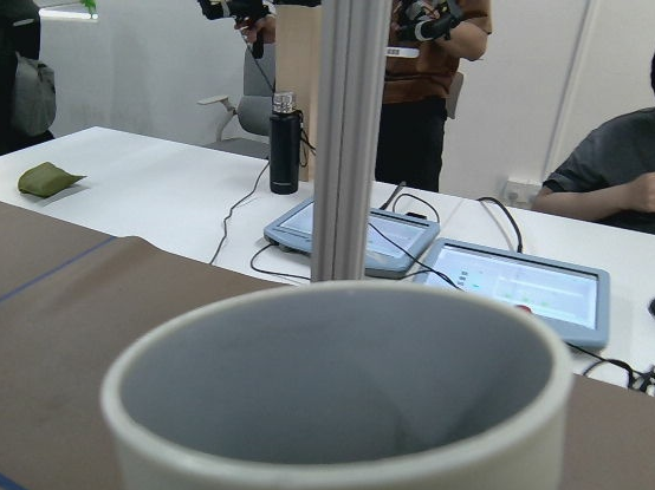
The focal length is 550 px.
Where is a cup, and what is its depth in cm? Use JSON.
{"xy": [339, 424], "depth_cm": 14.6}
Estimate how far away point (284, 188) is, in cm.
129.5
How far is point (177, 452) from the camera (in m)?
0.081
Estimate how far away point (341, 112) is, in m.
0.565
